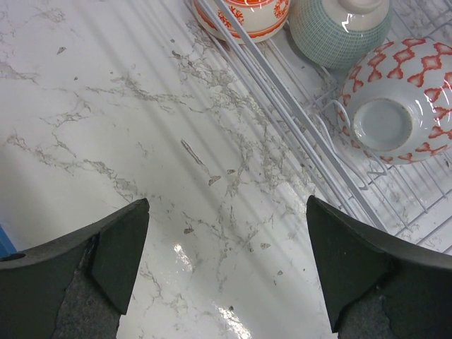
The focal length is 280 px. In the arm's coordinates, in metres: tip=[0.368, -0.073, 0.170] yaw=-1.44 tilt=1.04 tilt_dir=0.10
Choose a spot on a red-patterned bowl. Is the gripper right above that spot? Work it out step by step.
Red-patterned bowl: pixel (396, 97)
Going straight down, the gripper lands at: (221, 210)
Gap right in the image ~ 0.135 m
Gap up in the image ~ 0.085 m
Image right, in the arm's axes = (cos(yaw), sin(yaw)) = (cos(-1.44), sin(-1.44)) = (0.130, -0.991)
Image up, in the arm's axes = (-sin(yaw), cos(yaw)) = (0.991, 0.130)
Move = gap right * image right + gap up * image up = 0.135 * (0.130, -0.991) + 0.085 * (0.991, 0.130) = (0.102, -0.123) m
Goal = tip + move = (0.368, -0.073) + (0.102, -0.123) = (0.470, -0.196) m
Length of the move = sqrt(0.102**2 + (-0.123)**2) = 0.160 m
Lined up (within 0.02 m)? 0.160 >= 0.02, so no
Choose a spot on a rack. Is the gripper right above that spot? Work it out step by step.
Rack: pixel (402, 199)
Going straight down, the gripper lands at: (221, 210)
Gap right in the image ~ 0.215 m
Gap up in the image ~ 0.011 m
Image right, in the arm's axes = (cos(yaw), sin(yaw)) = (cos(-1.44), sin(-1.44)) = (0.130, -0.991)
Image up, in the arm's axes = (-sin(yaw), cos(yaw)) = (0.991, 0.130)
Move = gap right * image right + gap up * image up = 0.215 * (0.130, -0.991) + 0.011 * (0.991, 0.130) = (0.039, -0.212) m
Goal = tip + move = (0.368, -0.073) + (0.039, -0.212) = (0.407, -0.285) m
Length of the move = sqrt(0.039**2 + (-0.212)**2) = 0.216 m
Lined up (within 0.02 m)? 0.216 >= 0.02, so no
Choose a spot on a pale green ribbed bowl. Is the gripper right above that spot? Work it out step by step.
Pale green ribbed bowl: pixel (333, 47)
Going straight down, the gripper lands at: (221, 210)
Gap right in the image ~ 0.117 m
Gap up in the image ~ 0.166 m
Image right, in the arm's axes = (cos(yaw), sin(yaw)) = (cos(-1.44), sin(-1.44)) = (0.130, -0.991)
Image up, in the arm's axes = (-sin(yaw), cos(yaw)) = (0.991, 0.130)
Move = gap right * image right + gap up * image up = 0.117 * (0.130, -0.991) + 0.166 * (0.991, 0.130) = (0.180, -0.094) m
Goal = tip + move = (0.368, -0.073) + (0.180, -0.094) = (0.548, -0.167) m
Length of the move = sqrt(0.180**2 + (-0.094)**2) = 0.203 m
Lined up (within 0.02 m)? 0.203 >= 0.02, so no
